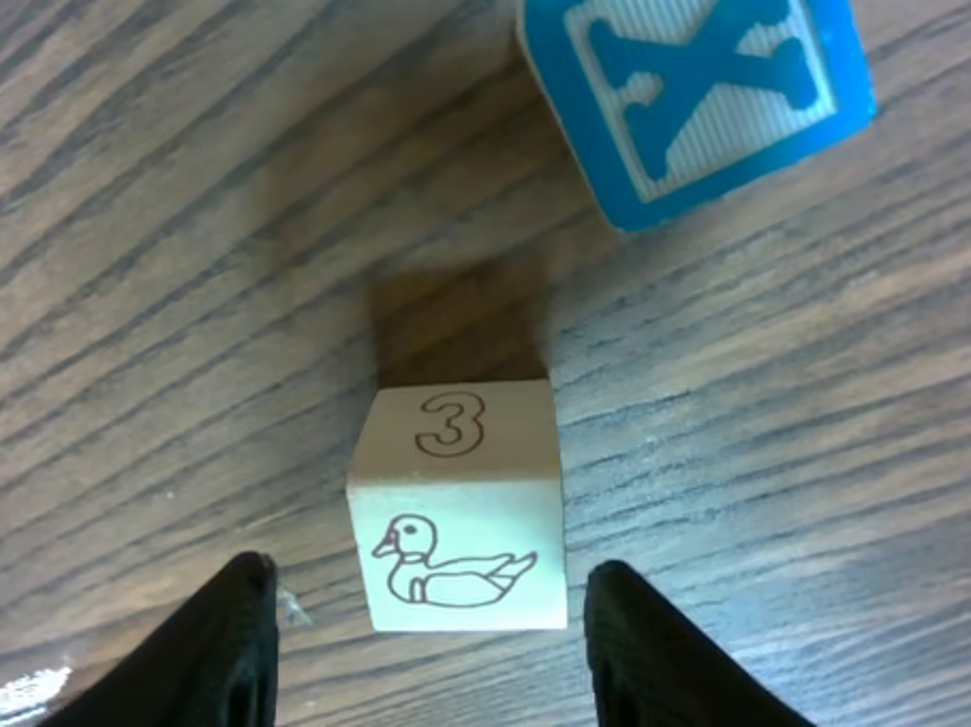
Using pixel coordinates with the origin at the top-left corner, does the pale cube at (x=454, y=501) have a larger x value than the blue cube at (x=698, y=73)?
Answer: no
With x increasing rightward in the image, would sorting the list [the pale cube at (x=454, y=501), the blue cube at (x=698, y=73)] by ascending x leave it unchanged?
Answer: yes
